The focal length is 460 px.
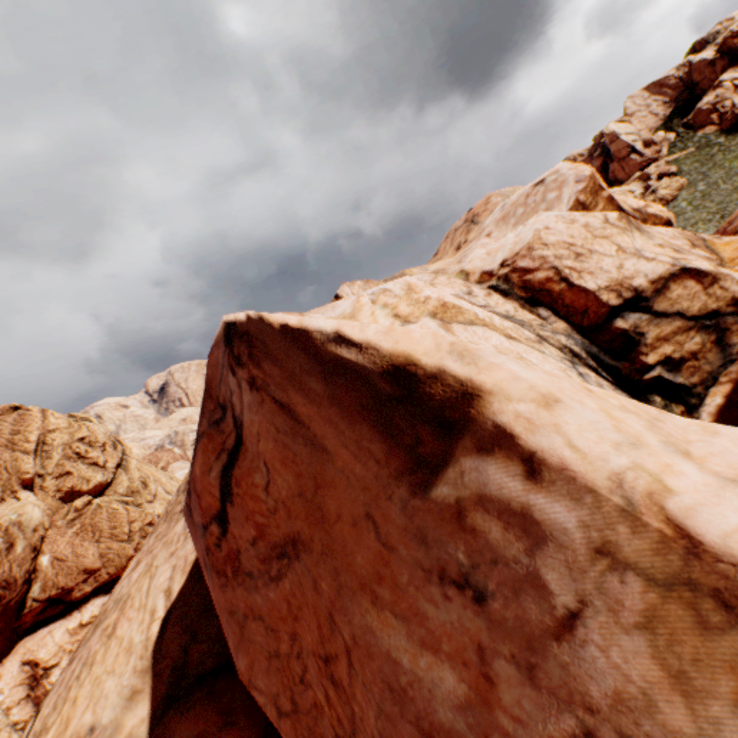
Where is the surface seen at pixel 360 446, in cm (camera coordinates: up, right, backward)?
(-79, -9, -464)

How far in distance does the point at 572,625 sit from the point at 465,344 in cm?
238

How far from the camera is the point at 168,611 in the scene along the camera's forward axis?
35.7ft

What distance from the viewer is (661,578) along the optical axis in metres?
3.05

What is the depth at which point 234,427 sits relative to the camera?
6.91m

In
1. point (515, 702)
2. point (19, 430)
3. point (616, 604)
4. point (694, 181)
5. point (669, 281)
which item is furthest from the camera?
point (694, 181)

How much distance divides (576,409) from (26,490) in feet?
215

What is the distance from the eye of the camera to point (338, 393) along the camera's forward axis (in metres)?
4.70

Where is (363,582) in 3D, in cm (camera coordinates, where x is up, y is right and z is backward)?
(-221, -6, -471)

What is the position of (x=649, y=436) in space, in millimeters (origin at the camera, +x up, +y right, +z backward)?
(-561, 2329, -3791)

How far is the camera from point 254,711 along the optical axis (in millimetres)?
9329

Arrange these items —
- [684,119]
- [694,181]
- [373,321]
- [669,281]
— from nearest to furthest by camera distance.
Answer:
1. [373,321]
2. [669,281]
3. [694,181]
4. [684,119]

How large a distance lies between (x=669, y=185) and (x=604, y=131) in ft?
66.2

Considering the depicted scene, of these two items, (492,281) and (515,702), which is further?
(492,281)

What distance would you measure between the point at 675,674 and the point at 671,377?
14.3m

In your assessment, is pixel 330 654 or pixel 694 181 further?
pixel 694 181

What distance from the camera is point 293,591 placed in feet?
20.0

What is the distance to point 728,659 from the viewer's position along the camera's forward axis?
2.86 meters

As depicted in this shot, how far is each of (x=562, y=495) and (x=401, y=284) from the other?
918cm

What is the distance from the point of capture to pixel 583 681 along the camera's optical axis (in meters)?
3.31

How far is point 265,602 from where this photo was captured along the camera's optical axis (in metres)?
6.60

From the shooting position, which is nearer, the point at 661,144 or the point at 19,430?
the point at 19,430

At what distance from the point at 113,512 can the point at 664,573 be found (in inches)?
2509
